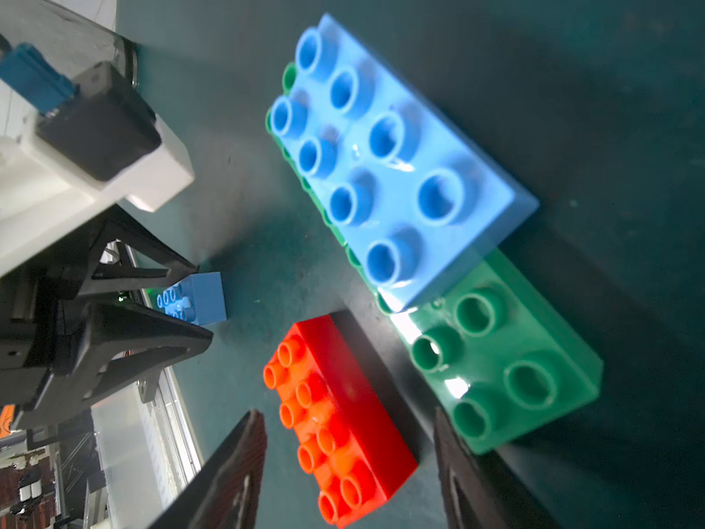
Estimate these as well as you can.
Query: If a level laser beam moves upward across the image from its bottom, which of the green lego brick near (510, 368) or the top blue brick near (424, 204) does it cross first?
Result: the green lego brick
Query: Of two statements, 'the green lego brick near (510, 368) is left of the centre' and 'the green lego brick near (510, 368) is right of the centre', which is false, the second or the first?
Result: the first
